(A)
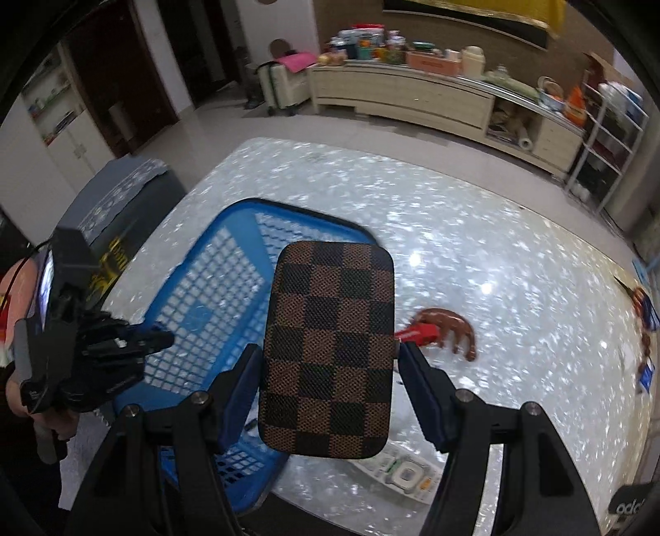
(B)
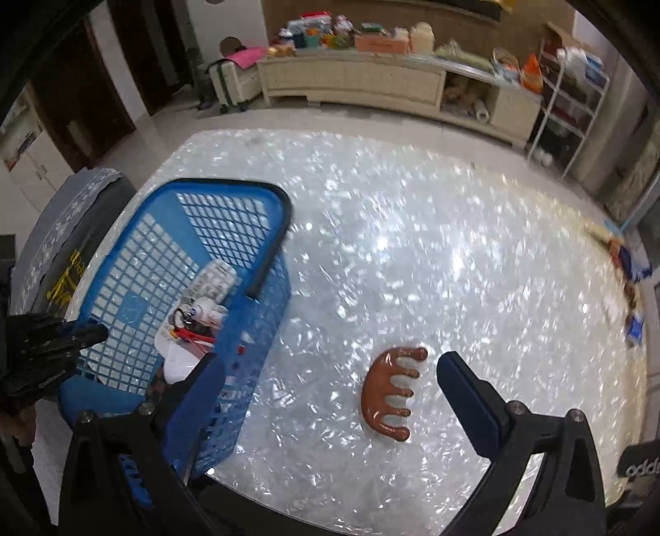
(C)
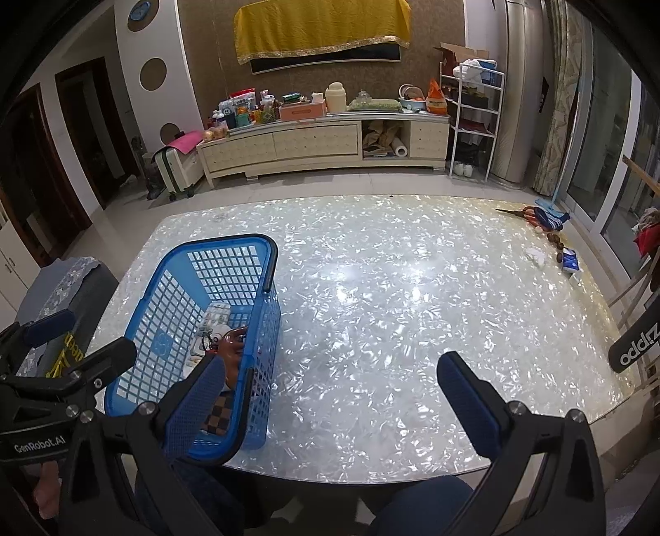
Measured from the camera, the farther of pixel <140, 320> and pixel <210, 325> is pixel <210, 325>.
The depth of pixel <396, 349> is 0.32 m.
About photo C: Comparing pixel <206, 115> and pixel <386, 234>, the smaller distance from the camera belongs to pixel <386, 234>.
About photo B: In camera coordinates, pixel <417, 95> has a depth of 1.10 m.
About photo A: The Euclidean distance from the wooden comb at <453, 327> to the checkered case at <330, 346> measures 0.21 m.
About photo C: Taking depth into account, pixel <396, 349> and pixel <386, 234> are 0.25 m apart.
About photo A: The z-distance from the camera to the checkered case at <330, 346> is 0.11 m.
